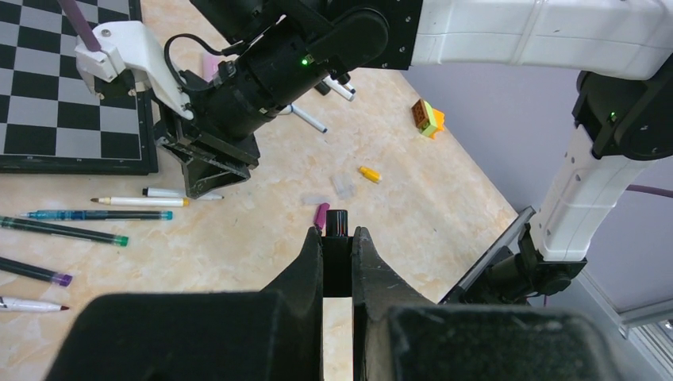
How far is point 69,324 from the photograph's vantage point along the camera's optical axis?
0.278 m

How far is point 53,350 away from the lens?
0.265m

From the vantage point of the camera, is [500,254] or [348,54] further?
[500,254]

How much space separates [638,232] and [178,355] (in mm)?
893

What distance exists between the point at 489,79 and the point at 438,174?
0.922 ft

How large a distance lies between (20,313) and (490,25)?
1.360ft

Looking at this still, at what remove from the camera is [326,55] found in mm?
241

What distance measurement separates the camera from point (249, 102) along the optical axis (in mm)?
281

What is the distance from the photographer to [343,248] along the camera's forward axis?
0.128 metres

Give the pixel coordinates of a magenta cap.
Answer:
(321, 214)

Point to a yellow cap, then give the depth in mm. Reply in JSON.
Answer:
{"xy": [368, 173], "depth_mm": 561}

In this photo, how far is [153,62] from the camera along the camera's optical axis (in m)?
0.244

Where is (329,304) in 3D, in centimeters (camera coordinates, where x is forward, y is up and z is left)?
(40.7, -13.5, 1.5)

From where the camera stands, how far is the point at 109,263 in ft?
1.034

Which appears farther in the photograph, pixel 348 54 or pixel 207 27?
pixel 207 27

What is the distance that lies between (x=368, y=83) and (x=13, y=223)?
622 millimetres

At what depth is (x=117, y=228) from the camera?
33.4 centimetres

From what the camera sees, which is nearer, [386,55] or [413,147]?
[386,55]

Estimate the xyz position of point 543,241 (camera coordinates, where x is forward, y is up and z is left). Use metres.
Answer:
(0.442, -0.066, -0.261)

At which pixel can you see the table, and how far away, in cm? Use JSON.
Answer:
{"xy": [262, 238], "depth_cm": 41.0}
